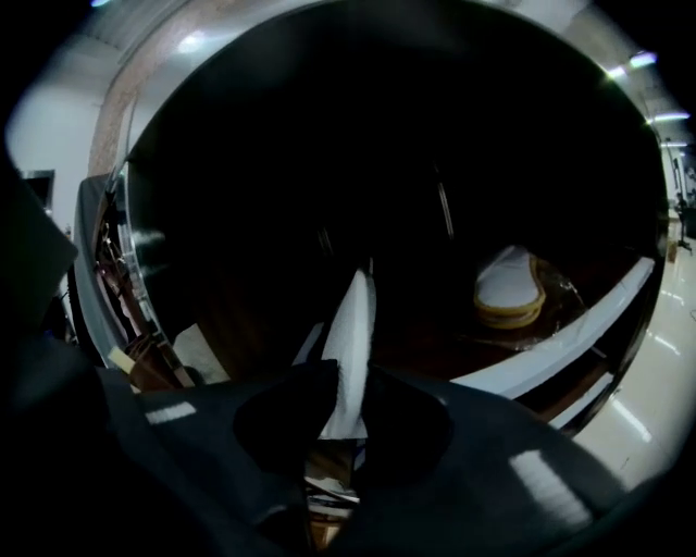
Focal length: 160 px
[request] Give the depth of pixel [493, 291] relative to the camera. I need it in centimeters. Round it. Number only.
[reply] 15
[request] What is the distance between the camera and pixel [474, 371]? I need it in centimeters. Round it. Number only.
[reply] 11
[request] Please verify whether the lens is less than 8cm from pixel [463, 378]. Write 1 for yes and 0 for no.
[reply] 0
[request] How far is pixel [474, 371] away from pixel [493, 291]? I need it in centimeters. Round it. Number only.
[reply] 10
